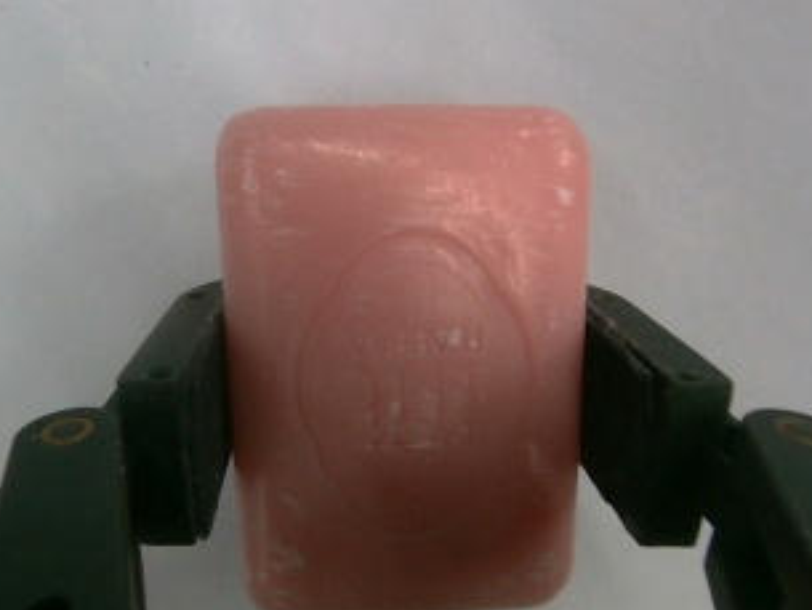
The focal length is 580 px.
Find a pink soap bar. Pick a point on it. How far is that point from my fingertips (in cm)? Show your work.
Where the fingertips would meet: at (396, 329), depth: about 11.2 cm
Pink soap bar: at (403, 209), depth: about 7.6 cm
Ahead = object depth - fingertip depth = 7.6 - 11.2 = -3.6 cm
Right of the fingertips: about -0.2 cm
Down from the fingertips: about -1.8 cm
Distance = sqrt(ahead^2 + right^2 + down^2) = sqrt((-3.6)^2 + (-0.2)^2 + (-1.8)^2) = 4.0 cm
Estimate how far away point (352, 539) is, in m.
0.08
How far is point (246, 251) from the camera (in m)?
0.08
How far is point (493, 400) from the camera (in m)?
0.08
